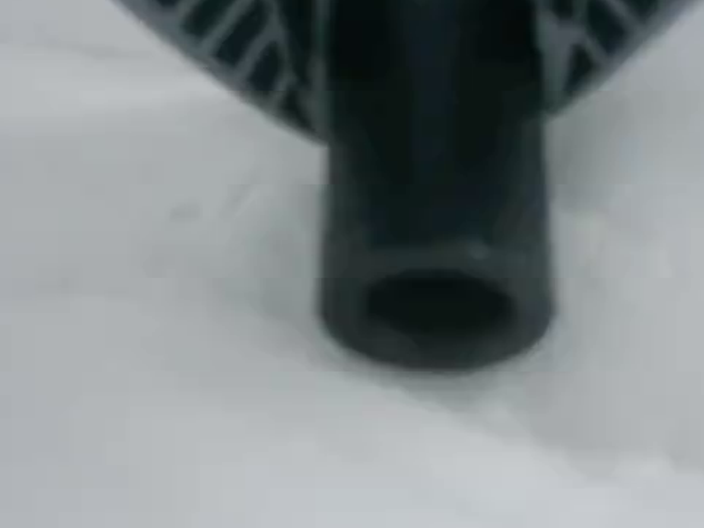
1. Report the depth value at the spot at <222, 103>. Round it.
Roughly 12 centimeters from the viewpoint.
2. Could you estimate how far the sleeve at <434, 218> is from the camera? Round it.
About 9 centimeters.
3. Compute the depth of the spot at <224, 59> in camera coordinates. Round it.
9 centimeters.
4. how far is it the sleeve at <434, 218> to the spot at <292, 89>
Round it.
My estimate is 3 centimeters.
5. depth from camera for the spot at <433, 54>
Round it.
Depth: 9 centimeters.
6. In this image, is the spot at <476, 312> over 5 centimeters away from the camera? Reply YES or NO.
YES
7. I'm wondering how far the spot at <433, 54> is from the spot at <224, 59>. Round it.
About 3 centimeters apart.
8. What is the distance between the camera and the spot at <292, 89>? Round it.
It's about 10 centimeters away.
